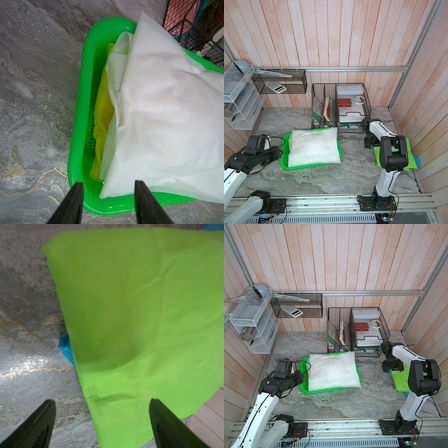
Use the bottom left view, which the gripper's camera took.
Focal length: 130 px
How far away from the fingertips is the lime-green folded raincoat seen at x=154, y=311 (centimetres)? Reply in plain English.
Approximately 7.5 cm.

